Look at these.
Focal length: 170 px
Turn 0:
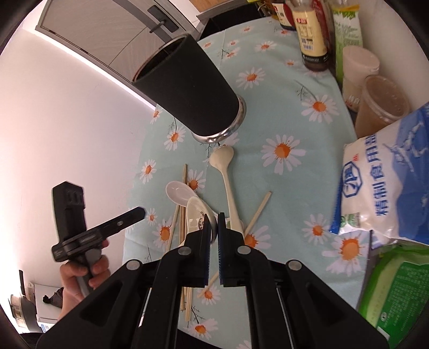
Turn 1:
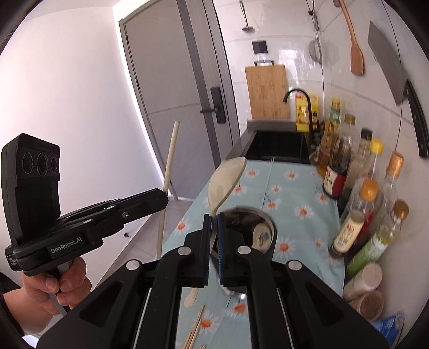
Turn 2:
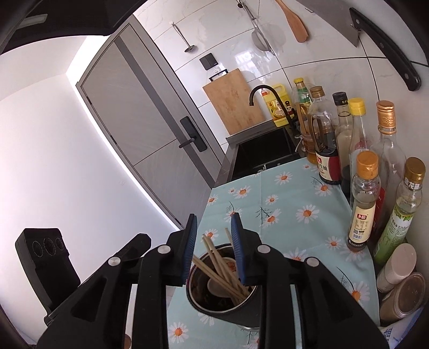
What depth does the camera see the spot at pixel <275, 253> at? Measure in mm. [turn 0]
178 mm

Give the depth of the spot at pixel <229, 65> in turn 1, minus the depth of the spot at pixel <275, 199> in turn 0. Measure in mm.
688 mm

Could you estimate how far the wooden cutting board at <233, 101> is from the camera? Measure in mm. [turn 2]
912 mm

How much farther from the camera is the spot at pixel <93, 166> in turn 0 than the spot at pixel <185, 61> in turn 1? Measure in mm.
174 mm

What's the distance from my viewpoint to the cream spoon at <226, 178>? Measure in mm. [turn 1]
135 mm

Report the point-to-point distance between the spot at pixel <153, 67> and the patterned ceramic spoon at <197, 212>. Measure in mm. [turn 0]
237 mm

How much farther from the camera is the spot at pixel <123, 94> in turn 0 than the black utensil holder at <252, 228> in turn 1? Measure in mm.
1085 mm

